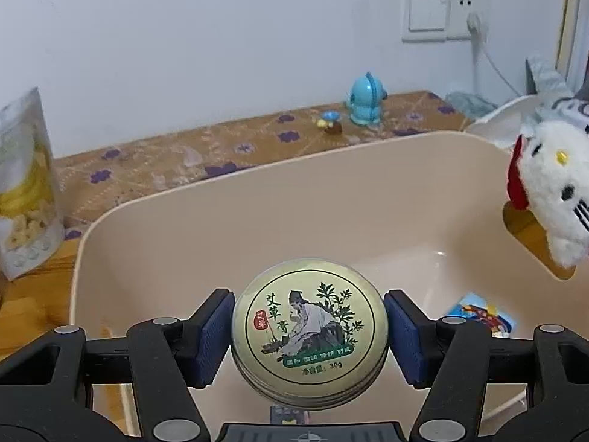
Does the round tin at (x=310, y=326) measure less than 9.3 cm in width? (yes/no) yes
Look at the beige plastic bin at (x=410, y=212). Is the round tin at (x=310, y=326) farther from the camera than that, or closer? closer
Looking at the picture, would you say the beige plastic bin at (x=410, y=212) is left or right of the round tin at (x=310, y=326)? right
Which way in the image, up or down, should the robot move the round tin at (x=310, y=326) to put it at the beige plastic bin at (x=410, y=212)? up
